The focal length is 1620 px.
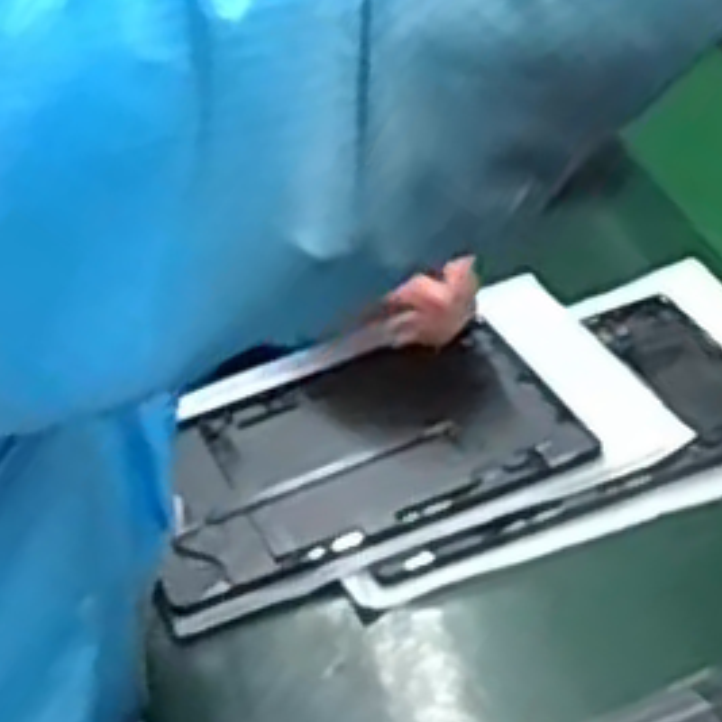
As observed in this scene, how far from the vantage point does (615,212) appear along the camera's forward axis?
1.027 meters

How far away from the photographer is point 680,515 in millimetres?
791

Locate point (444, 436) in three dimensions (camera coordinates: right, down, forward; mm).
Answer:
(45, 40, 855)

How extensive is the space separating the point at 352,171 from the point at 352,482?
1.409 feet

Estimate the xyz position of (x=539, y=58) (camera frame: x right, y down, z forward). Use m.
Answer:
(0.045, -0.076, 0.415)

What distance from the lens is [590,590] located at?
2.512ft

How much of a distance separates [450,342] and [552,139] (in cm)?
47.7

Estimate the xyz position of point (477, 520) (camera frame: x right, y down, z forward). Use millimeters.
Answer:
(58, 80, 805)

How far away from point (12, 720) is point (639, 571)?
305 mm

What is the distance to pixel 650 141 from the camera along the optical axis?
1045mm

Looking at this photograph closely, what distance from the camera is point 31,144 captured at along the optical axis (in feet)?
1.493

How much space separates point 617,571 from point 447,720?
124 mm

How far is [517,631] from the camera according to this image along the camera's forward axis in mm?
749

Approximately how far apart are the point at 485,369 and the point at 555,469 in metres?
0.093

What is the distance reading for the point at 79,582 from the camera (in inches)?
25.38

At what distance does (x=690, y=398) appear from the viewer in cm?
85.9

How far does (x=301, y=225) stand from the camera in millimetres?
427

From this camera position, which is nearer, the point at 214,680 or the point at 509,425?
the point at 214,680

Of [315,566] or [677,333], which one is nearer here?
[315,566]

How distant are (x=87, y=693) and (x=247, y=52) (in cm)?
32.4
